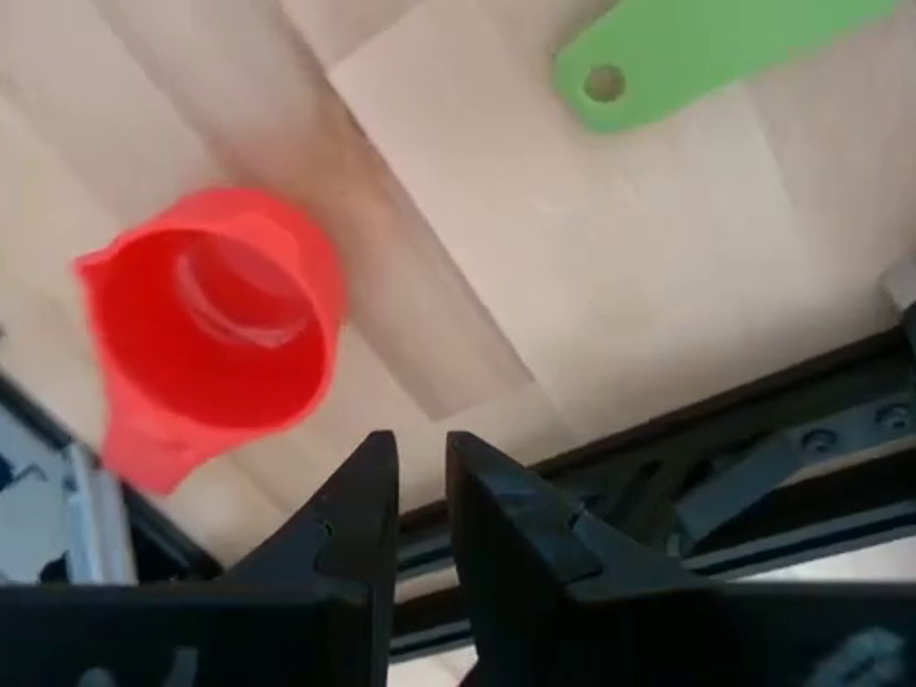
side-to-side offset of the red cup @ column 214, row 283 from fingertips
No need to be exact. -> The lateral shift required before the jaws line up with the red cup @ column 214, row 283 is 6 cm left.
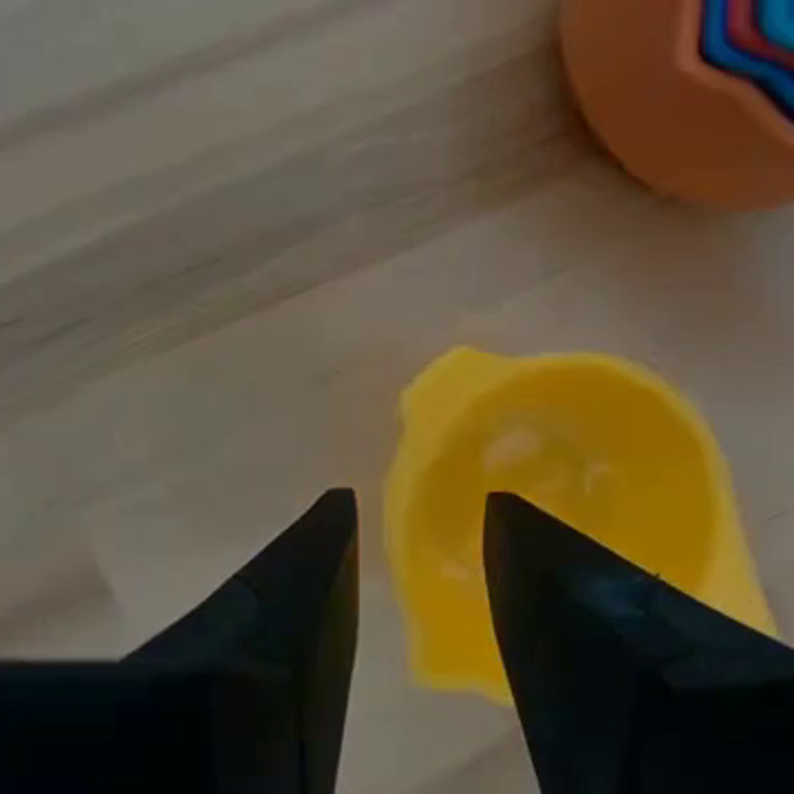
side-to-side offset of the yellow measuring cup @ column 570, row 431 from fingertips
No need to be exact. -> The lateral shift required before the jaws line up with the yellow measuring cup @ column 570, row 431 is 3 cm right.
